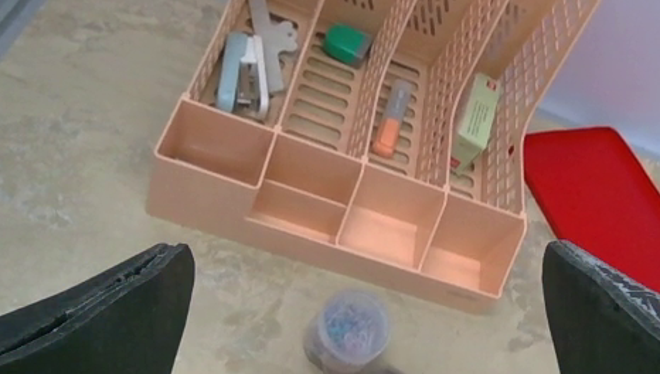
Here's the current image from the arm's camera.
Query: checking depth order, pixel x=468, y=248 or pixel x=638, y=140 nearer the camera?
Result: pixel x=468, y=248
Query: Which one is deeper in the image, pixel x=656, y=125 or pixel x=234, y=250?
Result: pixel x=656, y=125
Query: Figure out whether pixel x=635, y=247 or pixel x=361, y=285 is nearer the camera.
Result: pixel x=361, y=285
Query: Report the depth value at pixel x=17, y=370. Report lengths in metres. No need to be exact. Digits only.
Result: 0.09
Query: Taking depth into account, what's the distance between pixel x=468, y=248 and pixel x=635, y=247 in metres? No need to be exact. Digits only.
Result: 0.25
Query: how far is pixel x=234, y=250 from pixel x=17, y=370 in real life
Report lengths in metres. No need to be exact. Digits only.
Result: 0.47
